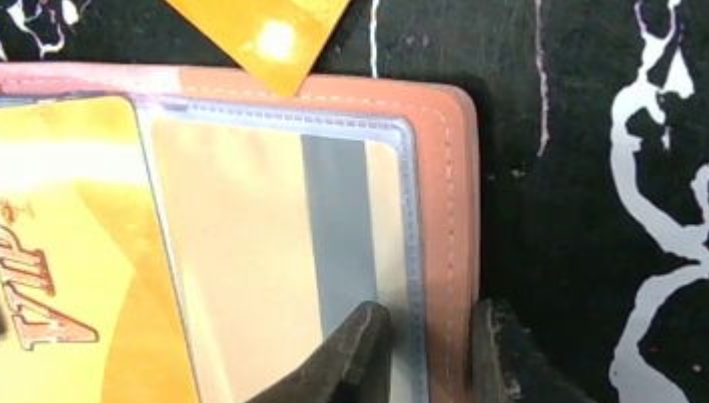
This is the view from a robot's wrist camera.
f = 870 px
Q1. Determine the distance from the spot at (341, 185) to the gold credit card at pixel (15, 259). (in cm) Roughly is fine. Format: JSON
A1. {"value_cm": 7}

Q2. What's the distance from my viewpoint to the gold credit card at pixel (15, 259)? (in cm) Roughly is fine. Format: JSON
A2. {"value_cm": 18}

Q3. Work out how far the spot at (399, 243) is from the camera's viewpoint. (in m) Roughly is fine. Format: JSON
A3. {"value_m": 0.15}

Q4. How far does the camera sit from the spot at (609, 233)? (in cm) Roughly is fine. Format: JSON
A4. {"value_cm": 13}

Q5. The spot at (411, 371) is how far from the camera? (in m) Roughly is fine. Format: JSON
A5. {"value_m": 0.15}

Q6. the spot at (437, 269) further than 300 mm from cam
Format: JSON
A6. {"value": false}

